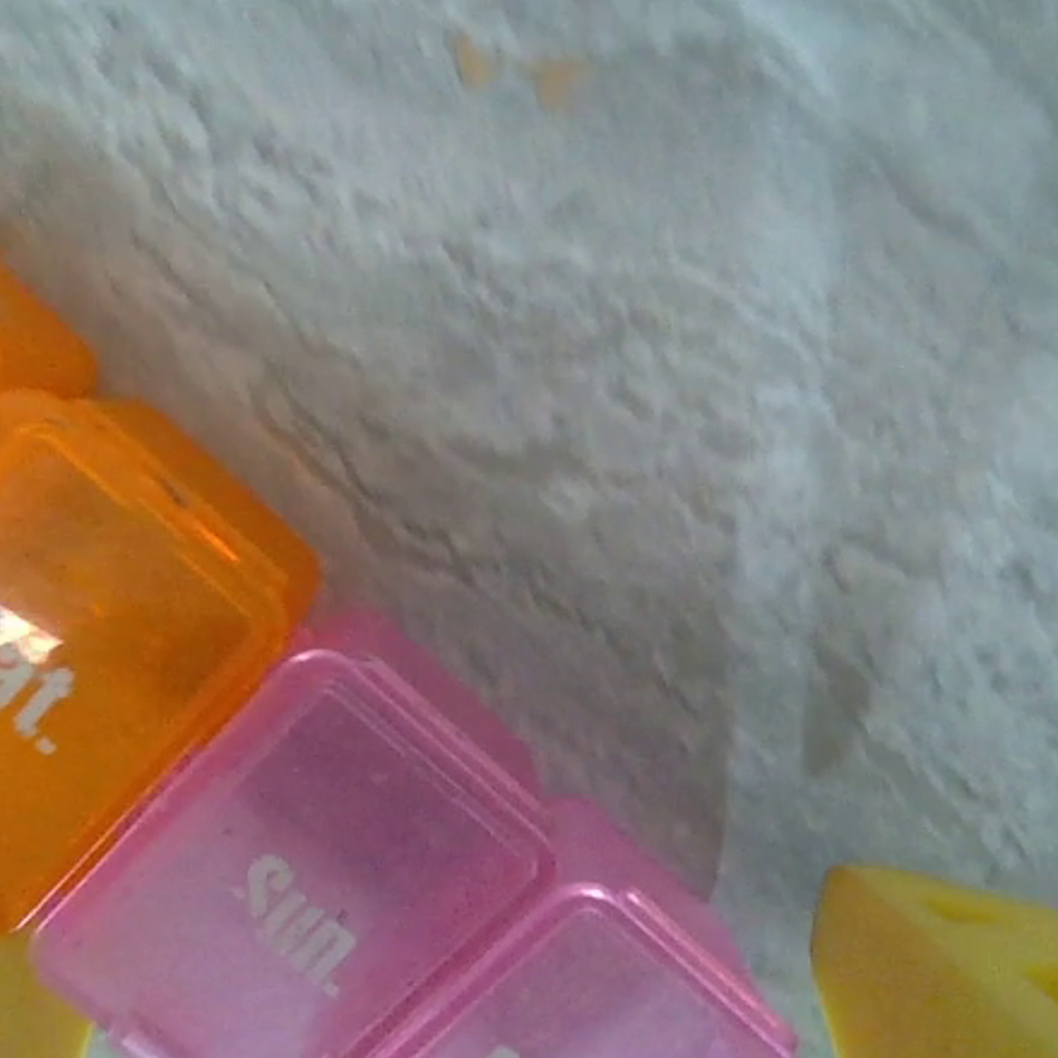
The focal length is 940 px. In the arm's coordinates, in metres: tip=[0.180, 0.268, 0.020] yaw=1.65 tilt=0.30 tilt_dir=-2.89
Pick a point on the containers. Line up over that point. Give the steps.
Containers: pixel (275, 804)
Going straight down, the gripper lands at: (456, 919)
Offset right in the picture: about -0.013 m
Offset up in the picture: about 0.020 m
Picture right, in the arm's axes = (cos(yaw), sin(yaw)) = (cos(1.65), sin(1.65)) = (-0.079, 0.997)
Picture up, in the arm's axes = (-sin(yaw), cos(yaw)) = (-0.997, -0.079)
Move = offset right * picture right + offset up * picture up = -0.013 * (-0.079, 0.997) + 0.020 * (-0.997, -0.079) = (-0.019, -0.015) m
New position = tip + move = (0.180, 0.268) + (-0.019, -0.015) = (0.161, 0.253) m
Distance to move = sqrt((-0.019)^2 + (-0.015)^2) = 0.024 m
Lined up before moving (within 0.02 m)? 0.024 >= 0.02, so no
